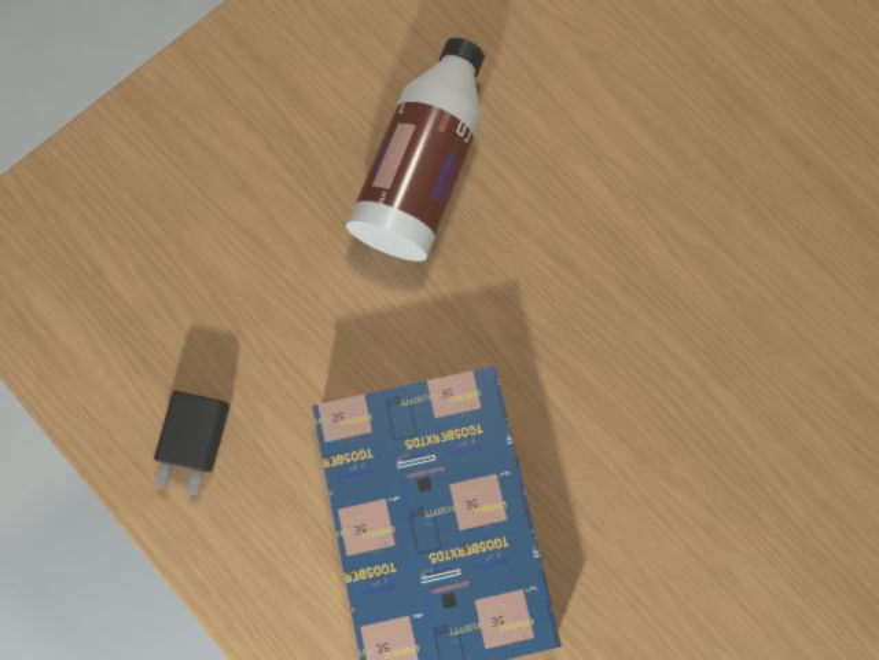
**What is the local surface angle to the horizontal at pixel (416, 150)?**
About 1°.

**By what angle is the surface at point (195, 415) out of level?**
About 0°.

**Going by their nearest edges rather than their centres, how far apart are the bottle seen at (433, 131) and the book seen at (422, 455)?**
About 83mm.

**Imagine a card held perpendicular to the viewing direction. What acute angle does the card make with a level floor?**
About 11°.

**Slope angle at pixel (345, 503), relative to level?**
About 0°.

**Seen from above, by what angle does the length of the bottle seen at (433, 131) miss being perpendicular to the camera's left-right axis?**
About 19°.

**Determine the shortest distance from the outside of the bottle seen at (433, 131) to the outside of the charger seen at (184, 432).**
About 143mm.

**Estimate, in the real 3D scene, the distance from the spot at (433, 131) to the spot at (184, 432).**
About 257mm.

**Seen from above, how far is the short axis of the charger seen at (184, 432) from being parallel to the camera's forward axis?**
About 78°.

